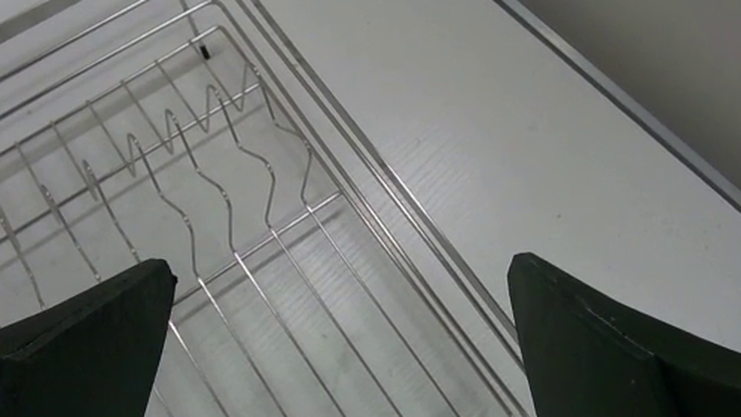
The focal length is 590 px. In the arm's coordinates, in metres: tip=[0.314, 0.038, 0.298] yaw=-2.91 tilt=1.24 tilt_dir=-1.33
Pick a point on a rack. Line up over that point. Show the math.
Rack: pixel (342, 396)
Where the gripper would land: (360, 364)
Gap right in the picture ≈ -0.012 m
Gap up in the picture ≈ -0.021 m
Picture right, in the arm's axes = (cos(yaw), sin(yaw)) = (cos(-2.91), sin(-2.91)) = (-0.973, -0.230)
Picture up, in the arm's axes = (-sin(yaw), cos(yaw)) = (0.230, -0.973)
Move = gap right × picture right + gap up × picture up = -0.012 × (-0.973, -0.230) + (-0.021) × (0.230, -0.973) = (0.007, 0.023) m
Goal = tip + move = (0.314, 0.038) + (0.007, 0.023) = (0.321, 0.061) m
Length of the move = √(0.007² + 0.023²) = 0.024 m
Lined up before the move (within 0.02 m)? 0.024 ≥ 0.02, so no
